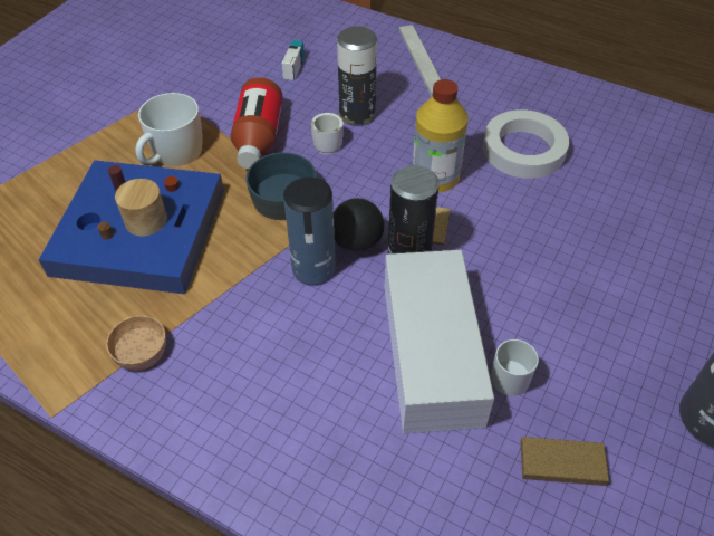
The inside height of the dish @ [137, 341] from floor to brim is 2 cm.
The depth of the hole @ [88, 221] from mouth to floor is 2 cm.
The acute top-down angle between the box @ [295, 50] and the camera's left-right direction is 78 degrees.
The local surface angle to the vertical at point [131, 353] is 90 degrees.
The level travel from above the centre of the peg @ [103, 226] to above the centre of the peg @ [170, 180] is 11 cm.
